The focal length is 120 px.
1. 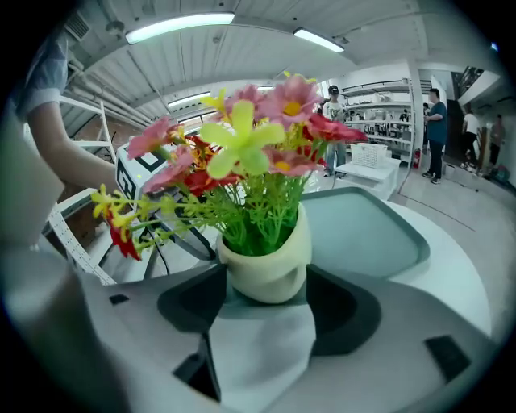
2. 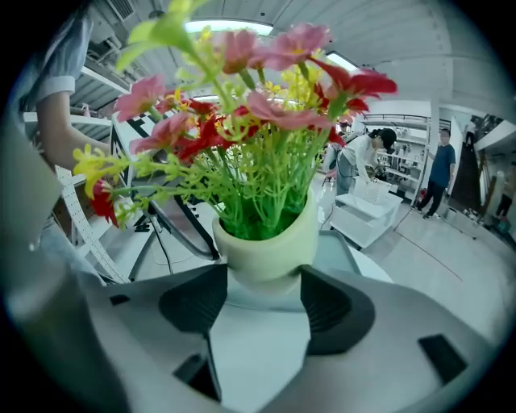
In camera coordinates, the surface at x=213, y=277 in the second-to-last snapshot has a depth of 7.1 cm.
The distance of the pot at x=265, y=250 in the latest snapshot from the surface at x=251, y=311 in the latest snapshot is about 20.9 cm.
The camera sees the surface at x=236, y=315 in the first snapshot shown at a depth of 11.7 cm.
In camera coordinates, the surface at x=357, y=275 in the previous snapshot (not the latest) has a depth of 12.5 cm.
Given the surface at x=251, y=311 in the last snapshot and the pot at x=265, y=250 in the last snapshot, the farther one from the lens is the surface at x=251, y=311 in the last snapshot.
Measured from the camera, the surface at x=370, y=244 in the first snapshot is 15.6 cm away.
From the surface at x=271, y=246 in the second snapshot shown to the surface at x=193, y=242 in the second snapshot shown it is 7.4 cm.
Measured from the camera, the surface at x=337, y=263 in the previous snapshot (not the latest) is 15.0 cm away.
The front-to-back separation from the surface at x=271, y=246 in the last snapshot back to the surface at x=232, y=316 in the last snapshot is 10.4 cm.
